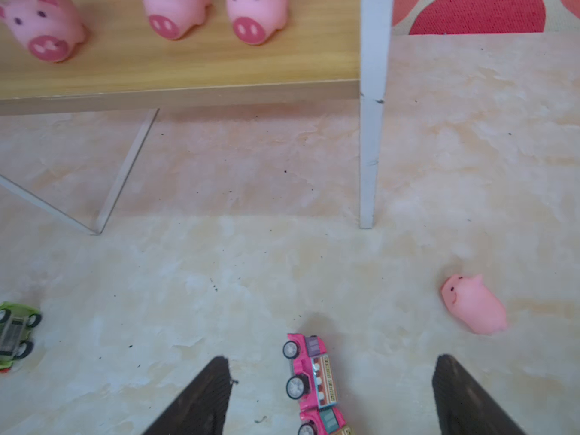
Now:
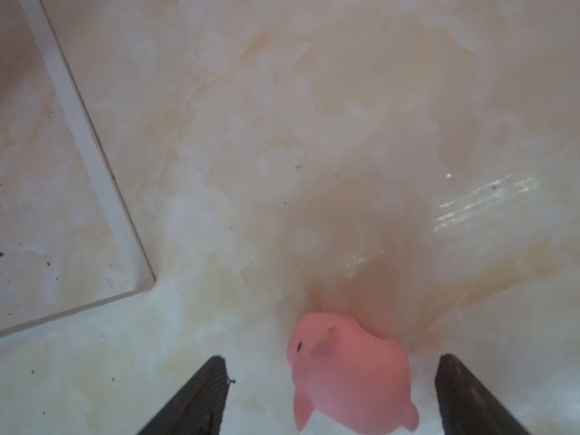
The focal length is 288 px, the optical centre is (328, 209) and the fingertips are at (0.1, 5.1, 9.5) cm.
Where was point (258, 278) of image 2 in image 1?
[430, 252]
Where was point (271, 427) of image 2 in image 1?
[407, 321]
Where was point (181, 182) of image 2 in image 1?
[406, 195]
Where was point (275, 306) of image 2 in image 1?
[434, 268]
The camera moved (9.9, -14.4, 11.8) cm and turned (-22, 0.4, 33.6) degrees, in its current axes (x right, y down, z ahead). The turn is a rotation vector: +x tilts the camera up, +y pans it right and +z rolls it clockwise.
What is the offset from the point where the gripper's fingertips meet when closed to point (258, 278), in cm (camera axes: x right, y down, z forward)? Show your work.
In image 1: (430, 252)
Lens distortion: small
With the camera's turn undone = (430, 252) rotated by (22, -0.4, -33.6) degrees = (408, 79)
Disparity in y = 79 - 278 = -199 px
Pixels from centre = 79 - 209 = -130 px
Depth = (focal length × move down - pixels from centre × move ahead) / disparity = (288 × (-14.4) - (-130) × 11.8) / (-199) = (-4147.2 - (-1534)) / (-199) = -2613.2 / (-199) = 13.1 cm
Right of the camera ≈ -3.2 cm
Down from the camera ≈ 2.9 cm
Offset = (right, down, depth) - fingertips = (-3.2, 2.9, 13.1) - (0.1, 5.1, 9.5) = (-3.3, -2.2, 3.6) cm
Between the fingers? no
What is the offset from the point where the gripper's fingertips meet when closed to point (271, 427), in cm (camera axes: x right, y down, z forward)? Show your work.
In image 1: (407, 321)
Lens distortion: small
With the camera's turn undone = (407, 321) rotated by (22, -0.4, -33.6) degrees = (418, 153)
Disparity in y = 153 - 427 = -274 px
Pixels from centre = 153 - 209 = -56 px
Depth = (focal length × move down - pixels from centre × move ahead) / disparity = (288 × (-14.4) - (-56) × 11.8) / (-274) = (-4147.2 - (-660.8)) / (-274) = -3486.4 / (-274) = 12.7 cm
Right of the camera ≈ -2.5 cm
Down from the camera ≈ 9.0 cm
Offset = (right, down, depth) - fingertips = (-2.5, 9.0, 12.7) - (0.1, 5.1, 9.5) = (-2.6, 3.9, 3.2) cm
Between the fingers? no
